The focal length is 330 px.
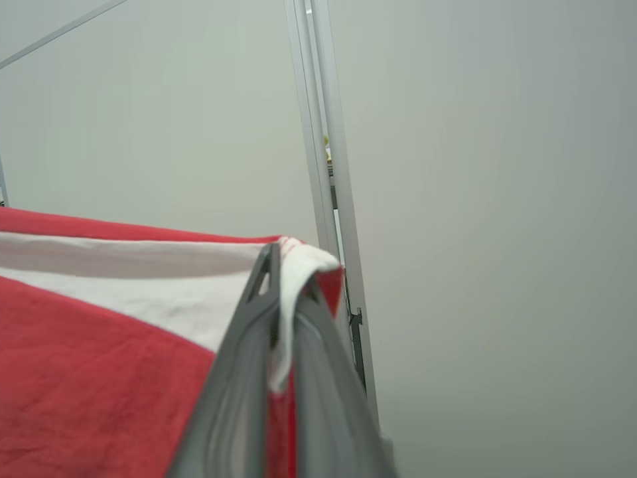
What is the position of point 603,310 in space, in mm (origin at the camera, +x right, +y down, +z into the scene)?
(446, 112, 539)

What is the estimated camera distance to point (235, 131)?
2.244 ft

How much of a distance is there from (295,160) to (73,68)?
26.78 inches

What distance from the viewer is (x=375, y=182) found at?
24.72 inches

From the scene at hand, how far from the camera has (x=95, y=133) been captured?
31.02 inches

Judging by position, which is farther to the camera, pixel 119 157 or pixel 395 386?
pixel 119 157

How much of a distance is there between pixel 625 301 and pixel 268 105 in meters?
0.69

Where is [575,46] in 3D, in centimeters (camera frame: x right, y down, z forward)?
(39.1, -29.4, 51.1)

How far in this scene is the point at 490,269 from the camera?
1.919ft

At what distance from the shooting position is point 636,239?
0.52 meters

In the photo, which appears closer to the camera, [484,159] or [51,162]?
[484,159]

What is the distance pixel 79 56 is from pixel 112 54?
118 mm

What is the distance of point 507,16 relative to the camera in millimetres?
532

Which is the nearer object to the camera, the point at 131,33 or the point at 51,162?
the point at 131,33

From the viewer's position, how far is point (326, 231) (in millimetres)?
664

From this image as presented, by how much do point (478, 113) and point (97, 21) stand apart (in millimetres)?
902

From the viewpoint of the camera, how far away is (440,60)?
57.1 cm
